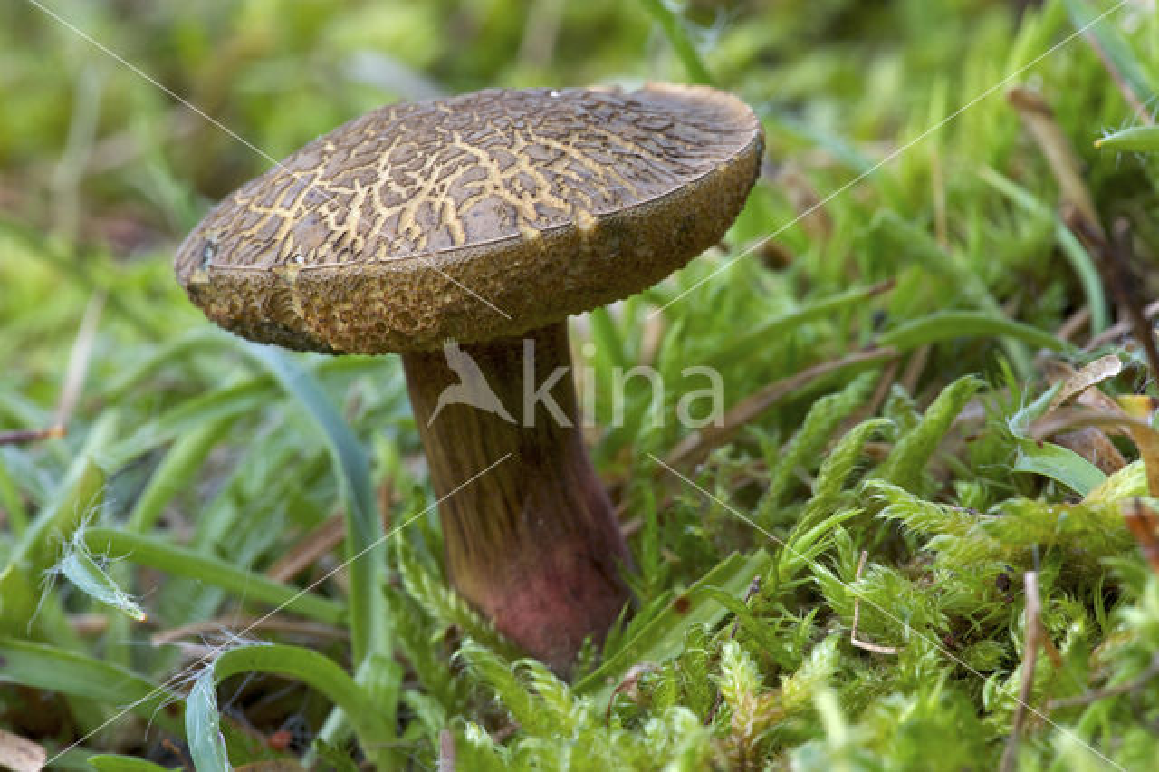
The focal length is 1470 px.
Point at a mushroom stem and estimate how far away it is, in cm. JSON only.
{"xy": [526, 495], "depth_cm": 15.1}
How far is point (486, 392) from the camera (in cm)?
14.6
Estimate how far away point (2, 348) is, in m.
0.253
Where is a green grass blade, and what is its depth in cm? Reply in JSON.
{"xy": [354, 497], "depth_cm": 15.9}
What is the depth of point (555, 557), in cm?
15.2
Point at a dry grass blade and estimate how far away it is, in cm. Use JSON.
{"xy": [78, 361], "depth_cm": 20.6}
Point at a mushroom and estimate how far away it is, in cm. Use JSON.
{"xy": [486, 301], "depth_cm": 12.5}
